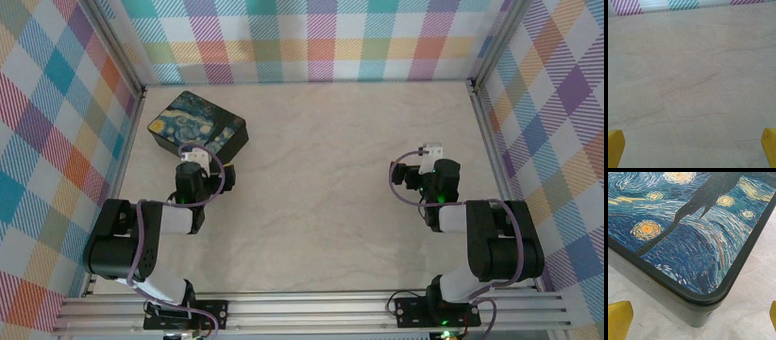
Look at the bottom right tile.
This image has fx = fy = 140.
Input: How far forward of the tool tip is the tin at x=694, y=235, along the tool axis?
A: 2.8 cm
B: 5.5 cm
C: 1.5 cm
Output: C
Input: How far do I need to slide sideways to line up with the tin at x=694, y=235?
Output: Left 0.4 cm
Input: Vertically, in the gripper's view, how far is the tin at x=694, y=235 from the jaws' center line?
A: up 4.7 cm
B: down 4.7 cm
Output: A
